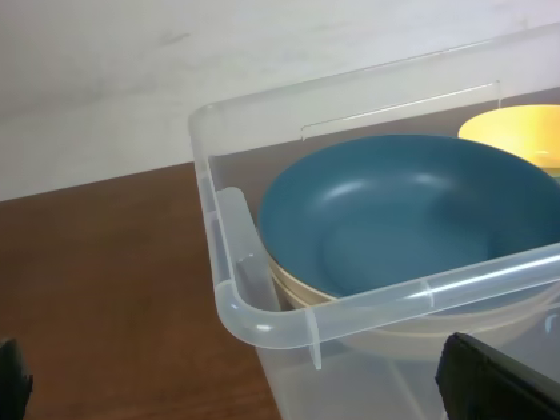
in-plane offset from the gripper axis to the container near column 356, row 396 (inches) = 2.8 right and 5.7 down
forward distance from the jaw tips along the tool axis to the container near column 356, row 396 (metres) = 0.111
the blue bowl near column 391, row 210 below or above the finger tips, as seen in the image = above
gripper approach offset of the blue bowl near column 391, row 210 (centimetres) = 26.2
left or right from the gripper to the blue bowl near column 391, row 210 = right
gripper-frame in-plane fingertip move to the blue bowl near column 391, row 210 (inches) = 5.2 right and 3.7 down
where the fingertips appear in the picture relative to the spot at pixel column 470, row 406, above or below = above
